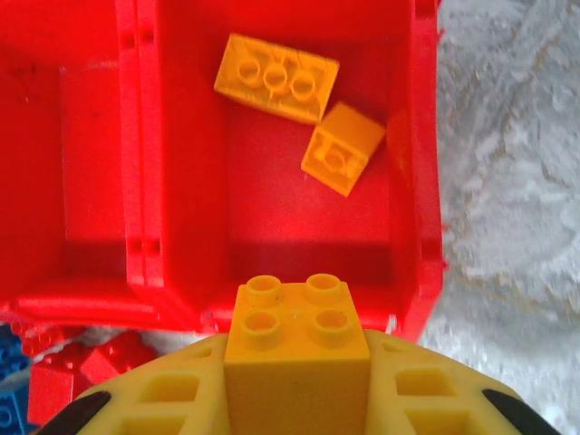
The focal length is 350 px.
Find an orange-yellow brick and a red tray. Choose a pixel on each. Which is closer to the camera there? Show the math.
Orange-yellow brick: pixel (296, 362), depth ≈ 6.8 cm
Red tray: pixel (154, 192), depth ≈ 14.8 cm
Compare the depths: 6.8 < 14.8
Answer: orange-yellow brick
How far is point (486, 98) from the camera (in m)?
0.196
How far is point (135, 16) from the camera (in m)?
0.147
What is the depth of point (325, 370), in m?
0.068
